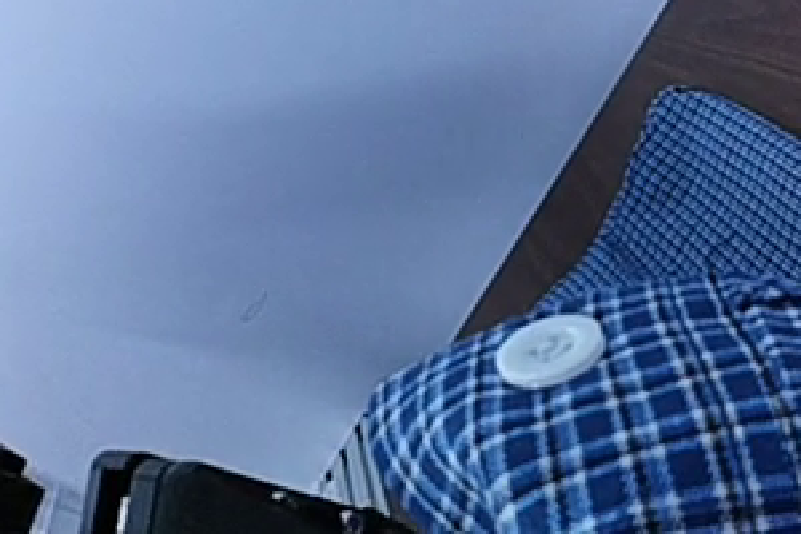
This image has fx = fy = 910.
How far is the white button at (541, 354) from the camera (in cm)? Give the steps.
Real size ~ 1.2 cm
Edges: (501, 368), (602, 334)
Apparent size = sqrt((602 - 501)**2 + (368 - 334)**2) = 107 px
Depth = focal length * real size / apparent size = 910 * 1.2 / 107 = 10.2 cm
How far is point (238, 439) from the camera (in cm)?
75.8
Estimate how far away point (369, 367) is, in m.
0.758
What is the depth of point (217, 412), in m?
0.743
